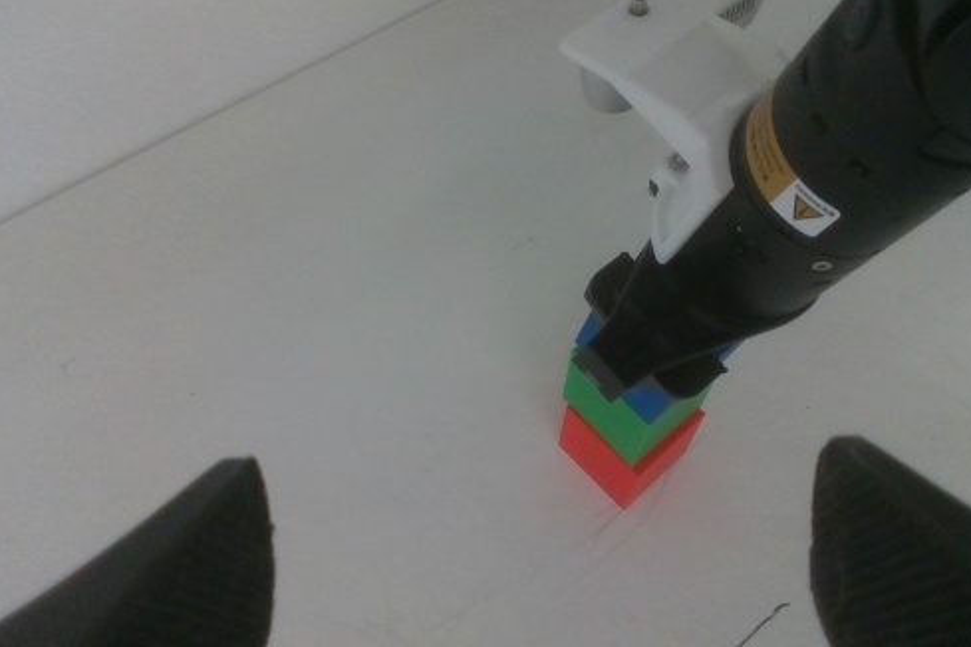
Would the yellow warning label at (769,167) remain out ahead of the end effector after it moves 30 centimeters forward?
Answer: no
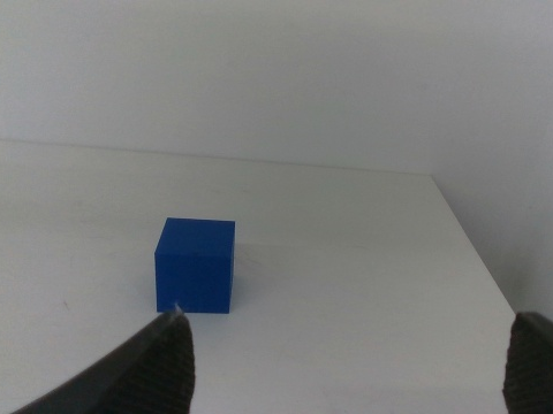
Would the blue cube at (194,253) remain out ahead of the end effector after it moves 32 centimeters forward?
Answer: no
